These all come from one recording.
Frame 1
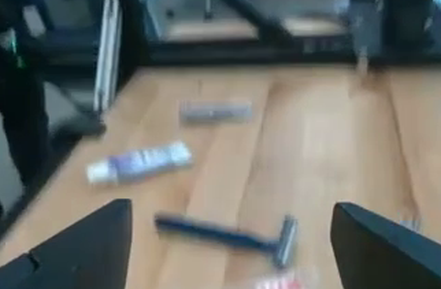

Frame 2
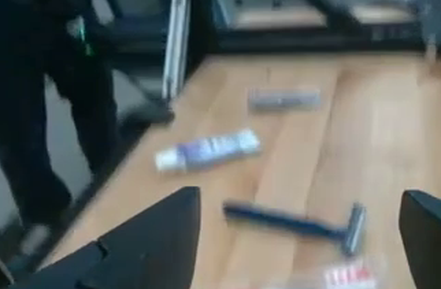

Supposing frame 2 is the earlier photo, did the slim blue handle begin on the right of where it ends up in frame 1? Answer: yes
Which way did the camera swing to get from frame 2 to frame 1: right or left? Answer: right
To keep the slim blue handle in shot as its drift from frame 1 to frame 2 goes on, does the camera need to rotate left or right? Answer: right
